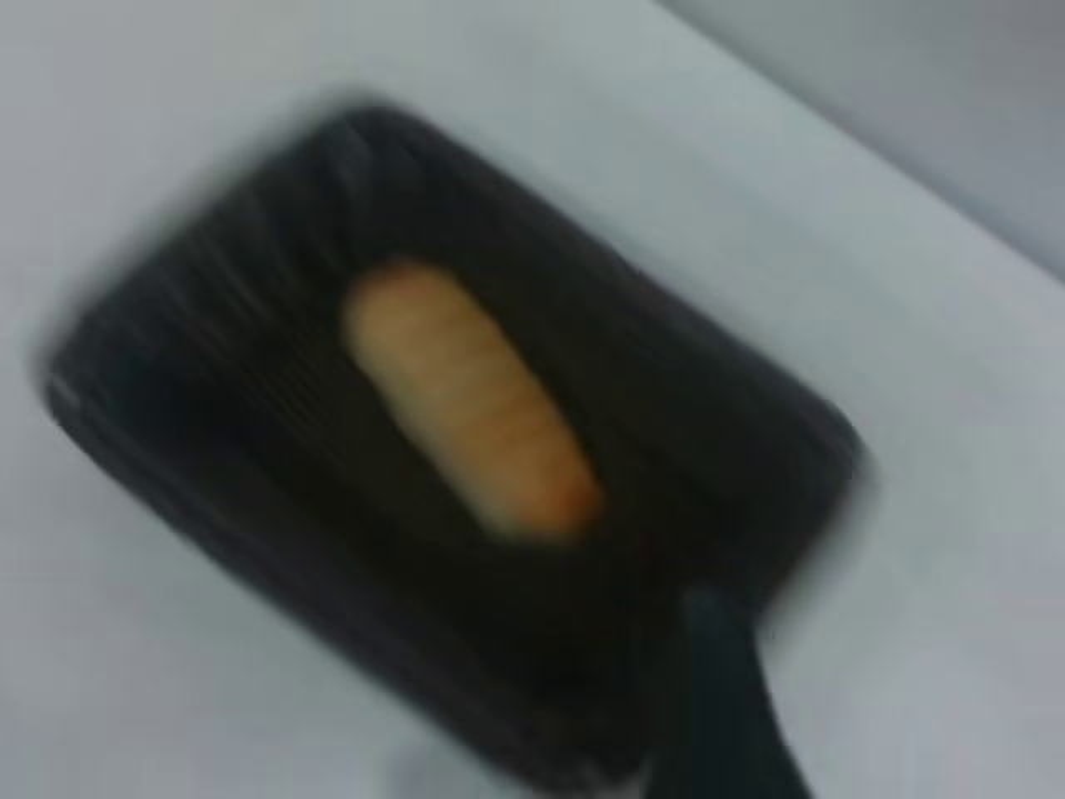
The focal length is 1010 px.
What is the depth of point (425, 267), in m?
0.48
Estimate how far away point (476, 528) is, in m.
0.46
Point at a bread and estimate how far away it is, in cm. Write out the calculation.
Position in the image: (460, 390)
Edges: (373, 273), (570, 540)
Span in the image = √((570 - 373)² + (540 - 273)²) = 332 px
Physical span ≈ 15.5 cm
Distance from the camera = focal length · physical span / span in the image = 1010 · 15.5 / 332 = 47.2 cm
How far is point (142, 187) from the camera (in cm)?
52.0
